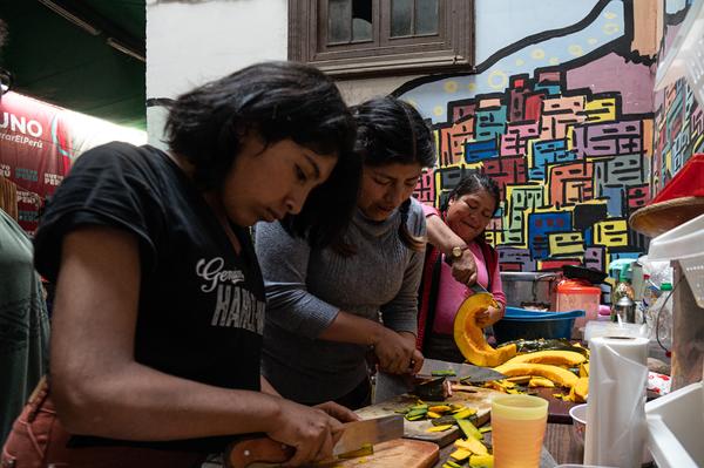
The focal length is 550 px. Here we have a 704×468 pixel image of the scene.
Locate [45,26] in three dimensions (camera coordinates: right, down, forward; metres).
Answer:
(-3.88, -2.63, 6.98)

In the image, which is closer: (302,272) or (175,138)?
(175,138)

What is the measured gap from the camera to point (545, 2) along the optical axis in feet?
14.4

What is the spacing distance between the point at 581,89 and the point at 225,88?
12.6 ft

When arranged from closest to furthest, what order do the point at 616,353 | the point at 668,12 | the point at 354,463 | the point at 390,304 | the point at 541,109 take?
the point at 616,353, the point at 354,463, the point at 390,304, the point at 668,12, the point at 541,109

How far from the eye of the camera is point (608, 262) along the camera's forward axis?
14.0ft

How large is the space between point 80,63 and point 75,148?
1204 mm

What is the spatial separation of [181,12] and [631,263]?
14.6ft

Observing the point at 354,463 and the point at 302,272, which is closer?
the point at 354,463

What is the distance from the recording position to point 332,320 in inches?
68.7

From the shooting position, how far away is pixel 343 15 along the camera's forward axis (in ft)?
16.0

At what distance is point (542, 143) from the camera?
4395 millimetres

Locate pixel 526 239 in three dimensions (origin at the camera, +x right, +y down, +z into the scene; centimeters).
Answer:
(140, 5, 445)

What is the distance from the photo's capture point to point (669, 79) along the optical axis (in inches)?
48.9

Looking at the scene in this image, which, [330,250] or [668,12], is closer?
[330,250]

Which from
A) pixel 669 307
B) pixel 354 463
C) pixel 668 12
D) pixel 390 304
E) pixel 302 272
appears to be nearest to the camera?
pixel 354 463

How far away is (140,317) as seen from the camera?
1041mm

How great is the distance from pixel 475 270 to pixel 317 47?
312 cm

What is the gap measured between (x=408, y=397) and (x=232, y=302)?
3.22 ft

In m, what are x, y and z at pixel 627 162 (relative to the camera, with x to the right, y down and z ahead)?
(2.10, -0.54, 4.20)

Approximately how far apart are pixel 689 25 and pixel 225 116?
91 cm

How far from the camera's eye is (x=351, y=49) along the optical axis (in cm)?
482

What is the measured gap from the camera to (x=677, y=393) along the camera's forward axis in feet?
4.07
